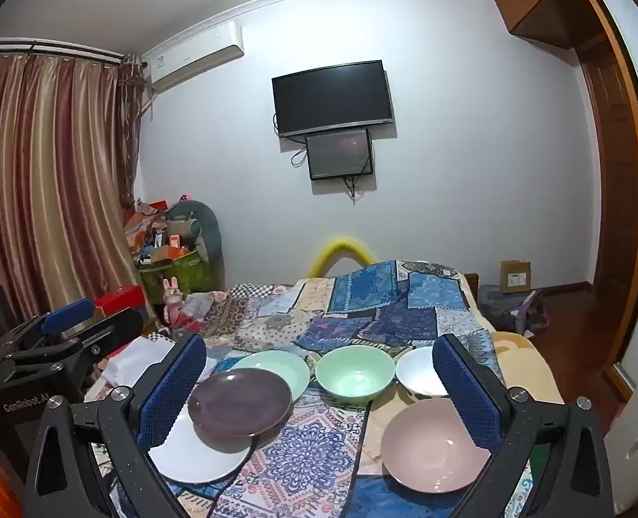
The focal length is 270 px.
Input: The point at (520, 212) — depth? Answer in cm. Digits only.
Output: 148.8
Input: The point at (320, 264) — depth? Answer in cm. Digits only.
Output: 185.0
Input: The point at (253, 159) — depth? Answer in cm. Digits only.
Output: 177.8
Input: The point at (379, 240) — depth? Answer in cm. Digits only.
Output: 176.0
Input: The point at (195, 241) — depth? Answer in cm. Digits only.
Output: 183.0
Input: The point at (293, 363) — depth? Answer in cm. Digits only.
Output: 57.7
